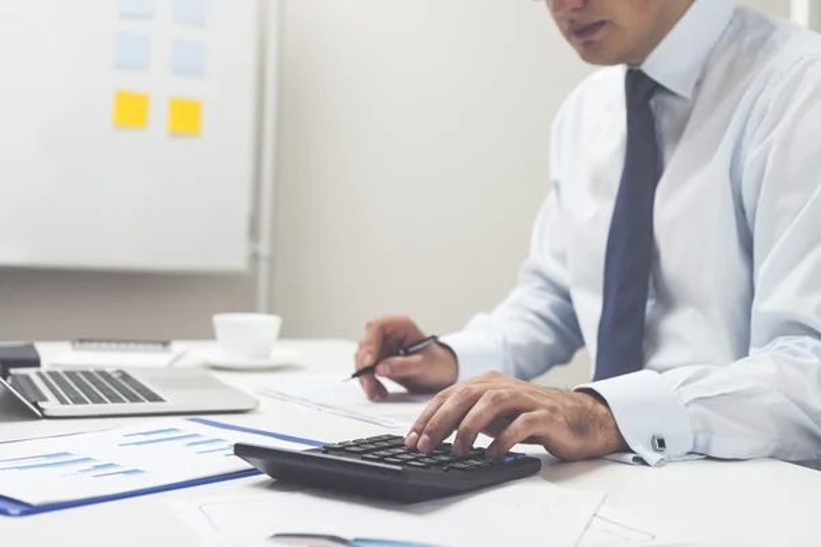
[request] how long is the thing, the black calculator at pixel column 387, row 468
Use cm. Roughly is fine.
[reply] about 20cm
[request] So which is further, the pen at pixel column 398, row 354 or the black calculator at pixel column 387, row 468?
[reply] the pen
